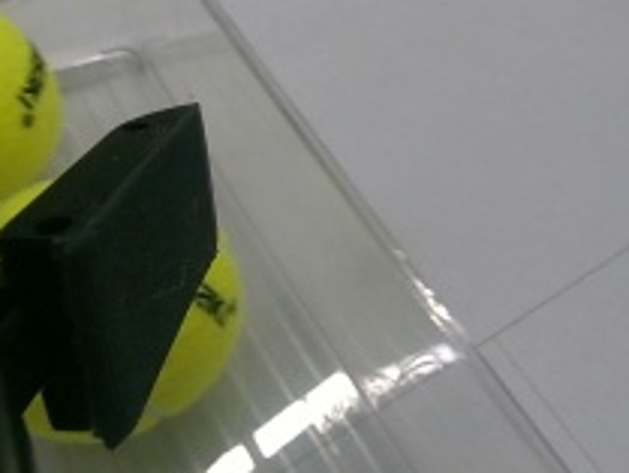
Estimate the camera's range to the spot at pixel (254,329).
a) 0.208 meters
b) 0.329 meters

a

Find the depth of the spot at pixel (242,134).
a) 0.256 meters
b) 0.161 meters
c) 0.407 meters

a

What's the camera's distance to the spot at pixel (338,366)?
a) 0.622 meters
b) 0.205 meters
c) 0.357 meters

b

